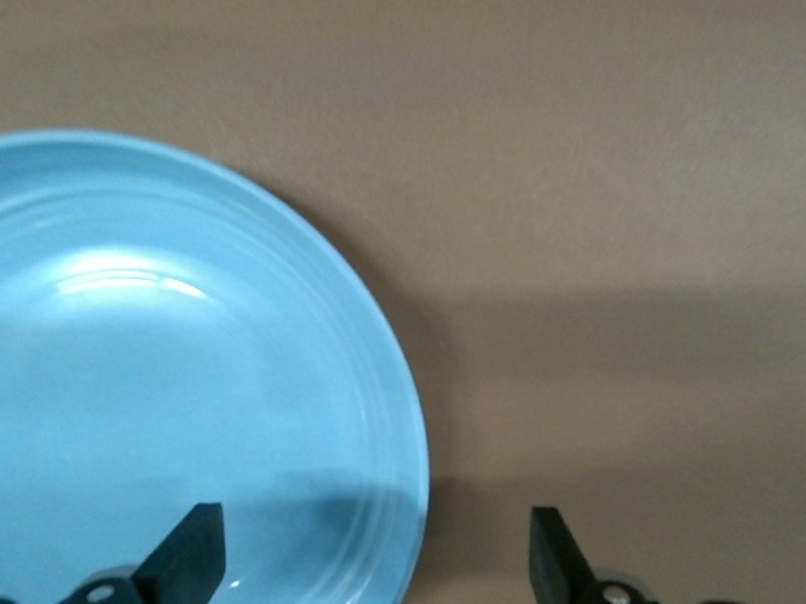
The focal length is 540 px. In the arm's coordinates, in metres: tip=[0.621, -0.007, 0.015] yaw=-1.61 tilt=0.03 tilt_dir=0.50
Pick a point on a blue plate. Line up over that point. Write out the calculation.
Blue plate: at (180, 348)
Spot straight below the gripper: (383, 512)
Error right in the picture ≈ -0.065 m
Error up in the picture ≈ 0.053 m
Picture right, in the arm's axes = (cos(yaw), sin(yaw)) = (cos(-1.61), sin(-1.61)) = (-0.039, -0.999)
Picture up, in the arm's axes = (-sin(yaw), cos(yaw)) = (0.999, -0.039)
Move = error right × picture right + error up × picture up = -0.065 × (-0.039, -0.999) + 0.053 × (0.999, -0.039) = (0.055, 0.063) m
Target = tip + move = (0.621, -0.007) + (0.055, 0.063) = (0.676, 0.056) m
Length of the move = √(0.055² + 0.063²) = 0.084 m
Lined up to begin with (within 0.02 m)? 0.084 ≥ 0.02, so no
